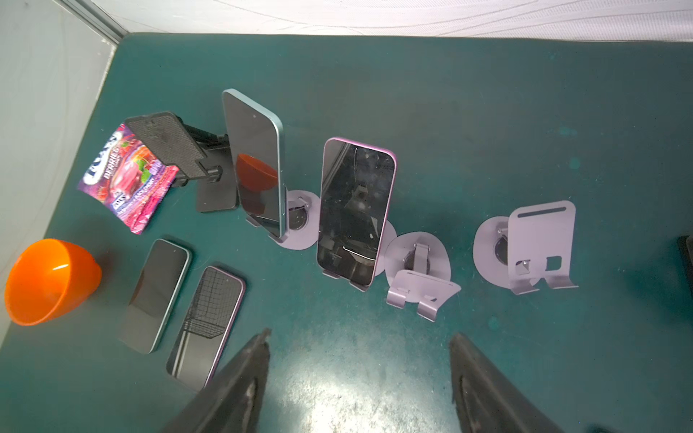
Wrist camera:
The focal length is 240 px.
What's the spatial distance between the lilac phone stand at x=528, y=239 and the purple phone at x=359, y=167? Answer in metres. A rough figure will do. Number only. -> 0.17
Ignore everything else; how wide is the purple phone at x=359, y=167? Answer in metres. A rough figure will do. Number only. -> 0.07
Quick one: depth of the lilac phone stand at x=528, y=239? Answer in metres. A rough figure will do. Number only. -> 0.23
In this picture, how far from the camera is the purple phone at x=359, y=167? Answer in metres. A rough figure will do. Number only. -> 0.22
